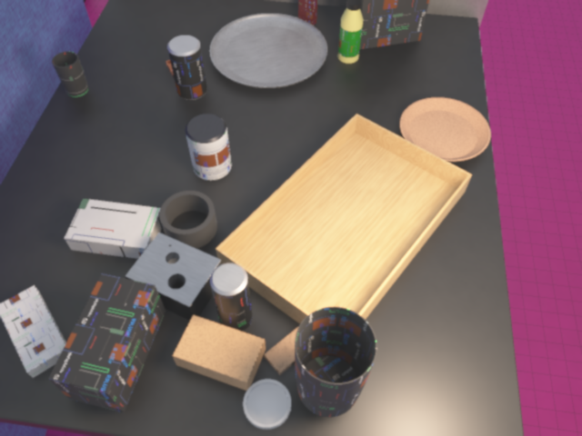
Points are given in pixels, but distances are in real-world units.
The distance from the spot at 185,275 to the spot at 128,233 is 5.7 inches.
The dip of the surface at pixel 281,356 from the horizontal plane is 0 degrees.
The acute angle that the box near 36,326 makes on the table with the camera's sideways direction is 53 degrees.
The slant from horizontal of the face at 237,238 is 89 degrees.
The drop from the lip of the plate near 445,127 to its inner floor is 0.6 inches.
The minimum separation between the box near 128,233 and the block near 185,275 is 0.5 inches.
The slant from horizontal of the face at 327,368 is 0 degrees.
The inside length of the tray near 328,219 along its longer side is 15.7 inches.
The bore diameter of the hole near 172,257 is 0.9 inches.
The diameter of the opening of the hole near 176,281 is 1.1 inches.
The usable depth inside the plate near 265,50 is 0.6 inches.
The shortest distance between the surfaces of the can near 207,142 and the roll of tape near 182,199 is 2.5 inches.
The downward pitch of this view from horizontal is 54 degrees.
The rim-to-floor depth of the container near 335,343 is 6.1 inches.
